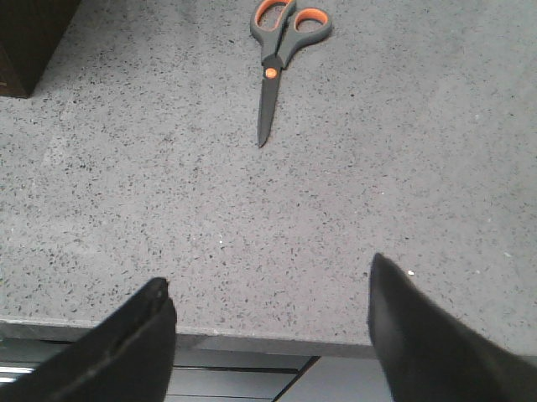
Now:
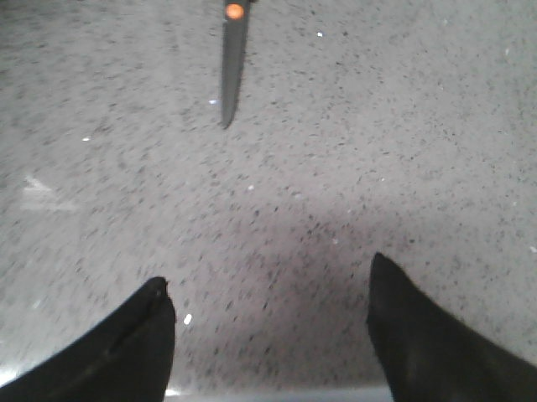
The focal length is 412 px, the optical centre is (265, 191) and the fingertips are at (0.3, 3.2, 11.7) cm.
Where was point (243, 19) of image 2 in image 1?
[277, 79]
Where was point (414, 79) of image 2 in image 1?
[405, 129]
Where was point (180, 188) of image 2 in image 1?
[224, 184]
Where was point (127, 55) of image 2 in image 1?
[190, 95]
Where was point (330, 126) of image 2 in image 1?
[341, 153]
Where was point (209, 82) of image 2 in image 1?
[249, 117]
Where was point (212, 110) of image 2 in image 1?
[251, 135]
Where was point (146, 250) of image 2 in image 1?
[195, 223]
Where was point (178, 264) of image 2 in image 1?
[219, 235]
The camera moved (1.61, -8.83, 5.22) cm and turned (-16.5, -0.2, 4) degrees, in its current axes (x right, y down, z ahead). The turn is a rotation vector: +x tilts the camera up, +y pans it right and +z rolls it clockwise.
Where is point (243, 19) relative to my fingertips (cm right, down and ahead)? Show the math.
Match in image 1: (277, 79)
Lens distortion: small
Corrected for the turn = (277, 79) rotated by (16.5, 0.2, -4) degrees = (267, -64)
Parallax in y = -64 − 19 = -83 px
Pixels from centre = -64 − 191 = -255 px
Depth = (focal length × move down − pixels from centre × move ahead) ÷ parallax = (412 × (-8.83) − (-255) × 5.22) ÷ (-83) = (-3637.96 − (-1331.1)) ÷ (-83) = -2306.86 ÷ (-83) = 27.8 cm
Right of the camera = (x − centre x) × depth ÷ focal length = (243 − 265) × 27.8 ÷ 412 = -1.5 cm
Down from the camera = (y − centre y) × depth ÷ focal length = (19 − 191) × 27.8 ÷ 412 = -11.6 cm
From the fingertips = (right, down, depth) − fingertips = (-1.5, -11.6, 27.8) − (0.3, 3.2, 11.7) = (-1.8, -14.8, 16.1) cm
Between the fingers? no
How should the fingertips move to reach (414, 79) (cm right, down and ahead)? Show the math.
Match in image 1: (405, 129)
Lens distortion: small
Corrected for the turn = (405, 129) rotated by (16.5, 0.2, -4) degrees = (411, -13)
Parallax in y = -13 − 79 = -92 px
Pixels from centre = -13 − 191 = -204 px
Depth = (focal length × move down − pixels from centre × move ahead) ÷ parallax = (412 × (-8.83) − (-204) × 5.22) ÷ (-92) = (-3637.96 − (-1064.88)) ÷ (-92) = -2573.08 ÷ (-92) = 28.0 cm
Right of the camera ≈ 10.0 cm
Down from the camera ≈ -7.5 cm
From the fingertips = (right, down, depth) − fingertips = (10.0, -7.5, 28.0) − (0.3, 3.2, 11.7) = (9.7, -10.7, 16.3) cm
Between the fingers? no
